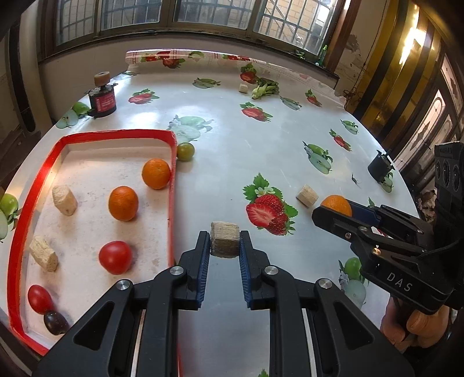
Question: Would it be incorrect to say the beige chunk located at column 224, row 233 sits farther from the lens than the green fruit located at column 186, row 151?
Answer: Yes.

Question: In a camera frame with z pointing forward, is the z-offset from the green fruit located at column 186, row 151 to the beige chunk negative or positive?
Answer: Negative.

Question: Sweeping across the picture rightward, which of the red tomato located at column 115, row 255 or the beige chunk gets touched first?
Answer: The red tomato.

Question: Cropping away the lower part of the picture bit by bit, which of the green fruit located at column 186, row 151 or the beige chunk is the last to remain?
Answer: The green fruit.

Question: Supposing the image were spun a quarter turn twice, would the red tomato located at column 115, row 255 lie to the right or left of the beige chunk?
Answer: Right.

